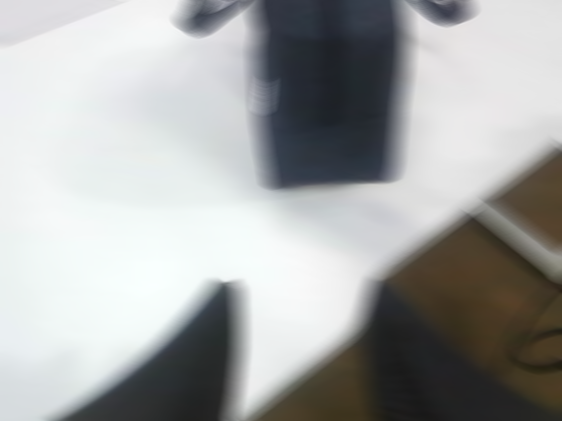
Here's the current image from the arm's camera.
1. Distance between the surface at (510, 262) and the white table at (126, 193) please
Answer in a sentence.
The vector from the surface at (510, 262) to the white table at (126, 193) has a length of 1033 mm.
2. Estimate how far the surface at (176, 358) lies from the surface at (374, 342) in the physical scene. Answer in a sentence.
distance from the surface at (374, 342) to the surface at (176, 358) is roughly 45 mm
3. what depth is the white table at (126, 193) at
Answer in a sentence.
The camera's distance to the white table at (126, 193) comes out to 533 mm.
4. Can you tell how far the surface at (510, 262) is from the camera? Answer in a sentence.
The depth of the surface at (510, 262) is 1232 mm.
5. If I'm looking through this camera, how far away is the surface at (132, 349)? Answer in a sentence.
Measured from the camera, the surface at (132, 349) is 429 mm away.
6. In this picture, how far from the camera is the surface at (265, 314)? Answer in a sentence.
From the viewpoint of this photo, the surface at (265, 314) is 435 mm away.
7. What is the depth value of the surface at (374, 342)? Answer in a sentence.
The z-distance from the camera to the surface at (374, 342) is 108 mm.
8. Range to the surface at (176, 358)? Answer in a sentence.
The surface at (176, 358) has a depth from the camera of 84 mm.
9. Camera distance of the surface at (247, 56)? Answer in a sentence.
The z-distance from the camera to the surface at (247, 56) is 648 mm.
